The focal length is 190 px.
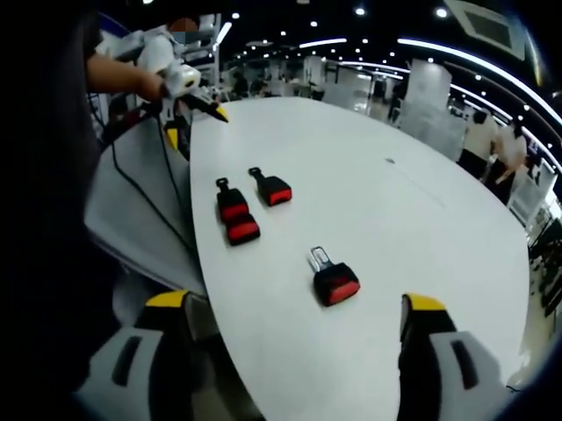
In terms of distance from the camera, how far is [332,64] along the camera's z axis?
329.4 centimetres

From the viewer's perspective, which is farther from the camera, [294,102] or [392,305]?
[294,102]

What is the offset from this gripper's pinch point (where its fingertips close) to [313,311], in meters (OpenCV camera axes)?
(0.029, 0.059, 0.085)

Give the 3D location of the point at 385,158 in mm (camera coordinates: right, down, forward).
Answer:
(350, -204, 570)

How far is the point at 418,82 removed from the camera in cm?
231.4

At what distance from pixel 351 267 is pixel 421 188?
390mm

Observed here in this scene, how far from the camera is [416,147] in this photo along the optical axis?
2.459ft

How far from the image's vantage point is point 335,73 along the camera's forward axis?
11.279 ft

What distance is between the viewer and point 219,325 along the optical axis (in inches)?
7.48

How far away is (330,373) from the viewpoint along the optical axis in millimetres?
151

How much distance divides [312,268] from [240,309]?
0.115 meters

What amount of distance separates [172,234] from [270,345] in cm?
21.7

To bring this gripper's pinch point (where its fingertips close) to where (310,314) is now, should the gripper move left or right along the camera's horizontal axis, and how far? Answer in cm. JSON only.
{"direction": "right", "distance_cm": 2.5}

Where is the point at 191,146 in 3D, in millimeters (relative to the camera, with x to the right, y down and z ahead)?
(-358, -263, 602)

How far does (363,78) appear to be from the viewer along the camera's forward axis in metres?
3.266

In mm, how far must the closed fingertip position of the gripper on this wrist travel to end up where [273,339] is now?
103

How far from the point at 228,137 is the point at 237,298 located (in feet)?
2.028

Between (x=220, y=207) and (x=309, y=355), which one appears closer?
(x=309, y=355)

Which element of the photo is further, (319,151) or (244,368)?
(319,151)

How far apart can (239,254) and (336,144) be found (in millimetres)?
535

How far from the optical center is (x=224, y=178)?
0.419 m

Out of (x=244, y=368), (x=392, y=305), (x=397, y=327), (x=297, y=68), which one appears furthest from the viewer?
(x=297, y=68)

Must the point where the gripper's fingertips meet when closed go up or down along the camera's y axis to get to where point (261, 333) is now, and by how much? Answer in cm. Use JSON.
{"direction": "down", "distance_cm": 7.8}

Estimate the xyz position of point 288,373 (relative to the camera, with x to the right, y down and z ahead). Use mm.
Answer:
(2, 175, 152)

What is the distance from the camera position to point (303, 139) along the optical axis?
64.1 centimetres

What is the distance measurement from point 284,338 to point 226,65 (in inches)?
192.67

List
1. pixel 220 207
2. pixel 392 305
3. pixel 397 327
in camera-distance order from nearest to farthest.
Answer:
pixel 397 327, pixel 392 305, pixel 220 207
